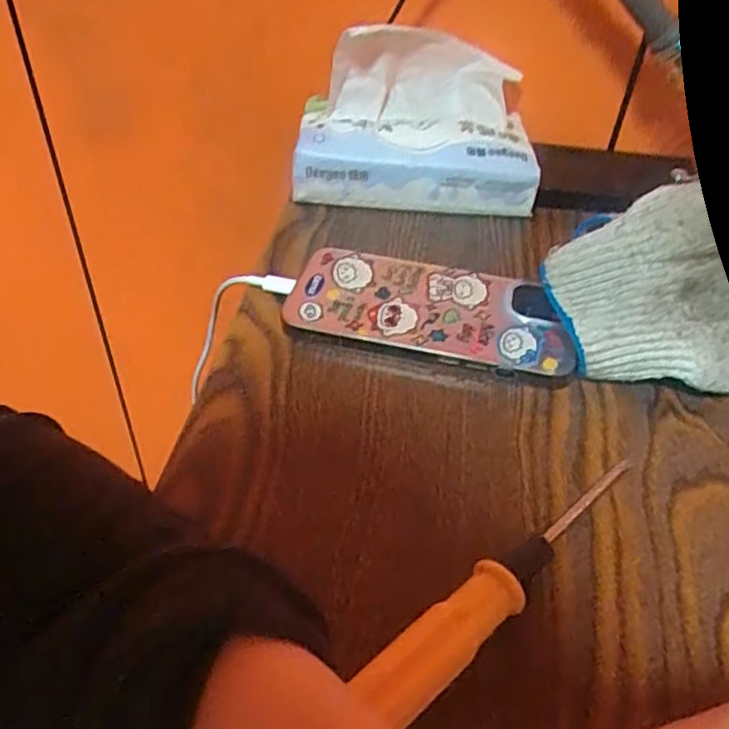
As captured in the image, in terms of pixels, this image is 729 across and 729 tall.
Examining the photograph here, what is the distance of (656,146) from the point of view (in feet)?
1.476

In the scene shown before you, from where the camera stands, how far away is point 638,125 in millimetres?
447

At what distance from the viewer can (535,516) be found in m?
0.263

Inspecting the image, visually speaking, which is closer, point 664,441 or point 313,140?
point 664,441

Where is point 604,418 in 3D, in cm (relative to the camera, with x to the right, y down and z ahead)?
(10.8, 2.4, 30.0)

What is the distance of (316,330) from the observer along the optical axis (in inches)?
12.74

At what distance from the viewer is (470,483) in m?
0.274

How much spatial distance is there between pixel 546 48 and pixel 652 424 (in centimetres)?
28.9

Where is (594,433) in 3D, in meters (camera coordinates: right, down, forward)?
(0.101, 0.031, 0.293)

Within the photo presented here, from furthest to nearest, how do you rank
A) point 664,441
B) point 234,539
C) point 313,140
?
point 313,140, point 664,441, point 234,539

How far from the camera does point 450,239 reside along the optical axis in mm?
397

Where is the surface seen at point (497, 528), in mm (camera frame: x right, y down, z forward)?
(52, 64, 261)

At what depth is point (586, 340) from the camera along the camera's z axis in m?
0.301

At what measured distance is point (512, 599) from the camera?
22.3 centimetres

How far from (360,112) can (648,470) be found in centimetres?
25.7

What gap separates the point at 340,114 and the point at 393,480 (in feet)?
0.771

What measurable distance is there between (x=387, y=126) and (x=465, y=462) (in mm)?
216

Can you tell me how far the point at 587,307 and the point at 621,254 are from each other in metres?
0.028

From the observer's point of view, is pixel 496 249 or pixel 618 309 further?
pixel 496 249

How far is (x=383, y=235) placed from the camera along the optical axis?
399mm

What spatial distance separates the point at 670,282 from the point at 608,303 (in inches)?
1.15

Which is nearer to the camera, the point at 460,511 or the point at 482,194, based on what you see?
the point at 460,511

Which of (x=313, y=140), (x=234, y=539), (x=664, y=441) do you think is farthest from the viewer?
(x=313, y=140)
